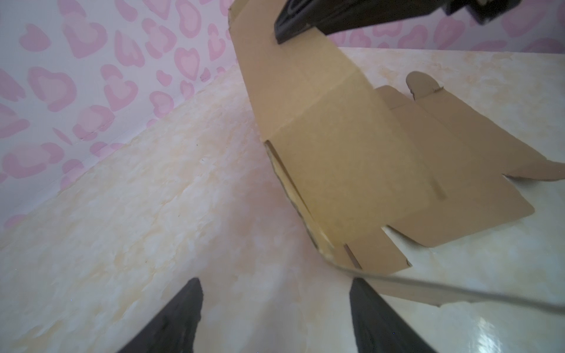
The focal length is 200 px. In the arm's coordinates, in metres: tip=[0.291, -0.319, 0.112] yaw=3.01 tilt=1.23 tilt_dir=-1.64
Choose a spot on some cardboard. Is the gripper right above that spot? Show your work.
Cardboard: at (379, 159)
Where the gripper would land: (298, 326)
Gap right in the picture ≈ 0.049 m
Gap up in the picture ≈ 0.028 m
Picture right, in the arm's axes = (cos(yaw), sin(yaw)) = (cos(3.01), sin(3.01)) = (-0.991, 0.131)
Picture up, in the arm's axes = (-sin(yaw), cos(yaw)) = (-0.131, -0.991)
Move = gap right * picture right + gap up * picture up = 0.049 * (-0.991, 0.131) + 0.028 * (-0.131, -0.991) = (-0.052, -0.021) m
Target = tip + move = (0.291, -0.319) + (-0.052, -0.021) = (0.239, -0.340) m
Distance to move = sqrt((-0.052)^2 + (-0.021)^2) = 0.056 m
Lined up (within 0.02 m)? 0.056 >= 0.02, so no
